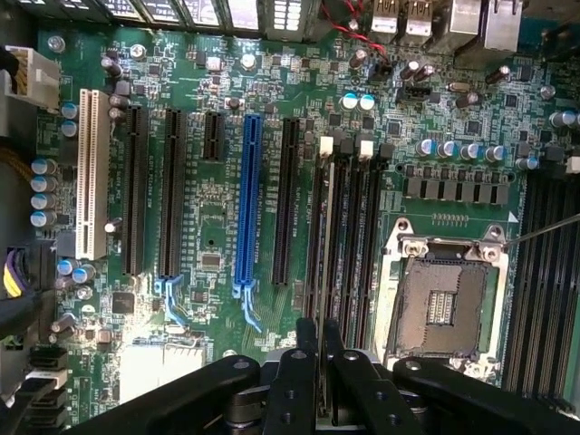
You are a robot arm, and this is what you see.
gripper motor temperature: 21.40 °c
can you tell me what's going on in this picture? a black gripper is held over a green computer motherboard with lots of slots, capacitors and an open processor socket.
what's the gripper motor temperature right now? the gripper motor is at 21.40 °c.
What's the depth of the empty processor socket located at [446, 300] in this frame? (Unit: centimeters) 20.8 centimetres
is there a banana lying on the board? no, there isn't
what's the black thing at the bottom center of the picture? it's the robot's gripper.
